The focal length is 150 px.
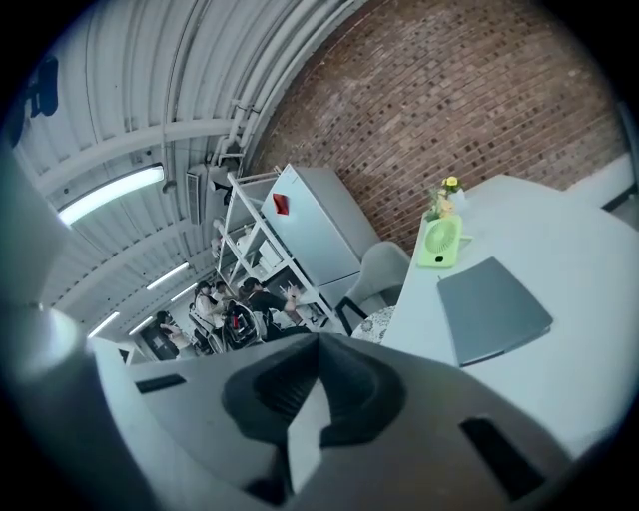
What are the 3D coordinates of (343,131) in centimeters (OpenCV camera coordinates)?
(20.8, -113.2, 107.9)

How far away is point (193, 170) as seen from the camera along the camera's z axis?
1.436m

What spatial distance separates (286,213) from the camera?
3.522 ft

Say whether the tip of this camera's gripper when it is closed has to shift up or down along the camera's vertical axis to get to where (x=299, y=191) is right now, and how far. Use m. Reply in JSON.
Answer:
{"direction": "up", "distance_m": 0.502}

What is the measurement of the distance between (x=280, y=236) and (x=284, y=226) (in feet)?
0.418

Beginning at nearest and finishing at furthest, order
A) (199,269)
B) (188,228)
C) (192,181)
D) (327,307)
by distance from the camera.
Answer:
(327,307) → (192,181) → (188,228) → (199,269)

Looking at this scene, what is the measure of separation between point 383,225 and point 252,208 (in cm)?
121.1

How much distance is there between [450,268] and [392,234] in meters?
1.077

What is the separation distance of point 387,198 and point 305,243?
0.818 meters

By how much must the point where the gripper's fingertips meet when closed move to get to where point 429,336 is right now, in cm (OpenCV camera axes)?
(21.4, 9.3, 12.2)

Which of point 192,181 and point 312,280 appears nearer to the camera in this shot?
point 312,280

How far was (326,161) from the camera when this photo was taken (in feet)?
4.313

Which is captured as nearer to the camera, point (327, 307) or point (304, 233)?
point (304, 233)

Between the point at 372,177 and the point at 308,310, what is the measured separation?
5.416ft

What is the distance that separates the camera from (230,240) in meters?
1.922

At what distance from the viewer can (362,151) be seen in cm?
109.7

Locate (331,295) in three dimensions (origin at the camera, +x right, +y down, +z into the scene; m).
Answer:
(0.100, 0.312, 1.264)

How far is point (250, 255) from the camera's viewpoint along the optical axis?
6.711ft

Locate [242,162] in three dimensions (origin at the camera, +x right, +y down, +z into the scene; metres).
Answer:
(-1.104, -1.379, 1.766)

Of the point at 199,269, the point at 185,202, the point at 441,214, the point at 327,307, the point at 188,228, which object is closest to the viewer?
the point at 441,214

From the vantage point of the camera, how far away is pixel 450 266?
0.333 metres

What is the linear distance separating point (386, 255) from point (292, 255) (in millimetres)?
797

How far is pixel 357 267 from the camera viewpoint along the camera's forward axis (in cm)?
97.3

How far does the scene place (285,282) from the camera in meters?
1.799

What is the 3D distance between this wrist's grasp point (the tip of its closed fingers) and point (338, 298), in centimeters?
117.2

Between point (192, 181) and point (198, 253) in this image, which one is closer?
point (192, 181)

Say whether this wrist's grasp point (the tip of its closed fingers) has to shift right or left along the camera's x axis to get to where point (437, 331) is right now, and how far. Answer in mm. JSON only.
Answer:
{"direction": "right", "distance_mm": 228}
